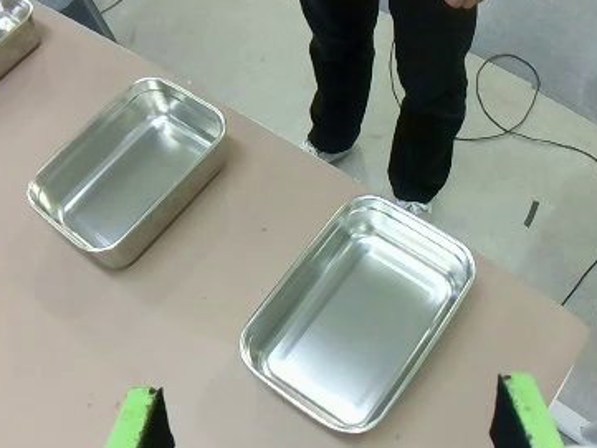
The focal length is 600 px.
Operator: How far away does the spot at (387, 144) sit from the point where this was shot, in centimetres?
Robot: 168.7 centimetres
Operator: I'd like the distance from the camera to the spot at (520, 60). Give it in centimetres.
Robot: 186.5 centimetres
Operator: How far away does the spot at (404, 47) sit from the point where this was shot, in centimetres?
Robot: 109.4 centimetres
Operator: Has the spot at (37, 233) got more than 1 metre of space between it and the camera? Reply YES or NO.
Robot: NO
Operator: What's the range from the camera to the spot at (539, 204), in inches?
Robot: 62.5 inches
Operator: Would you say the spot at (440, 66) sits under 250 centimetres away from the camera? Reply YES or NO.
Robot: YES
